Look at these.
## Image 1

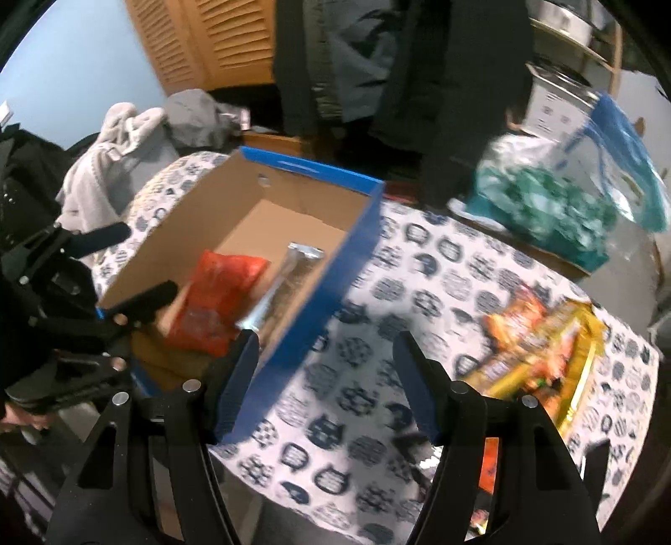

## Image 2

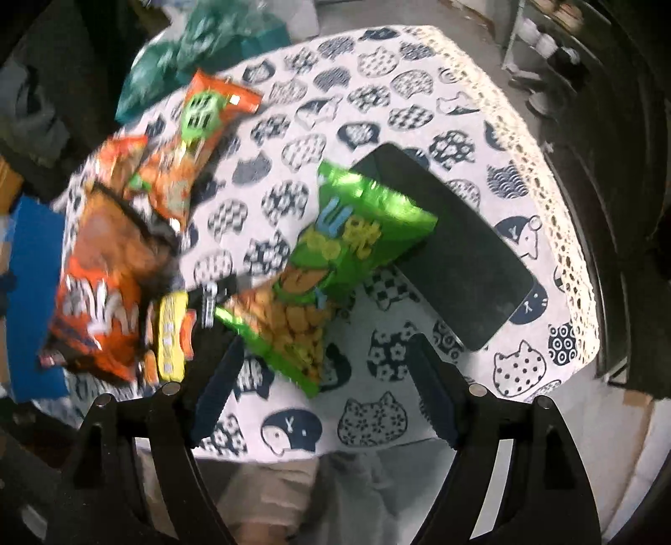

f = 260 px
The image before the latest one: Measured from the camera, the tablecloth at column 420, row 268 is 12.0 inches away.
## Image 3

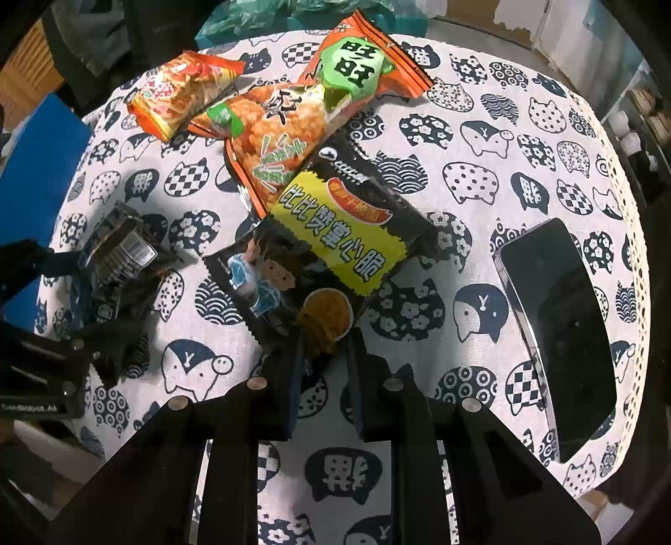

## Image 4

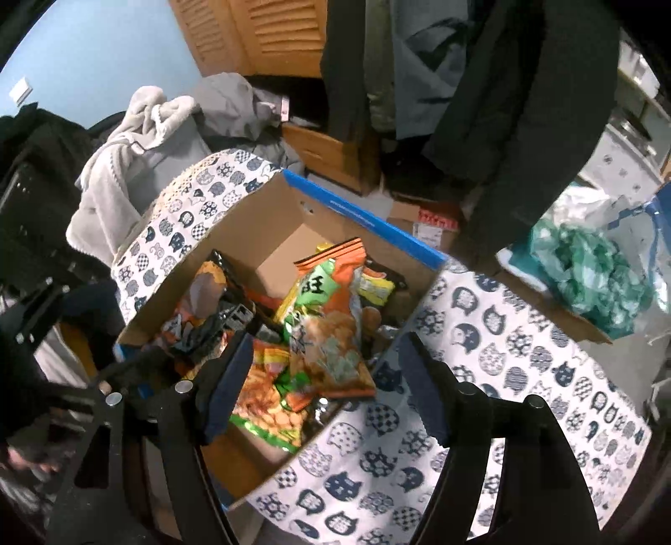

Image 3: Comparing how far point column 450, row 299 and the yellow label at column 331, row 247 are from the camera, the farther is point column 450, row 299.
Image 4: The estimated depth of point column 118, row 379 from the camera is 4.1 inches.
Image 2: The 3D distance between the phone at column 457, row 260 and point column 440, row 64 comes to 8.2 inches.
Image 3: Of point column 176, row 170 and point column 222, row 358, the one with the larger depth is point column 176, row 170.
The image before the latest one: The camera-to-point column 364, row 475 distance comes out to 3.8 inches.
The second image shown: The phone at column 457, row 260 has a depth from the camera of 6.2 inches.
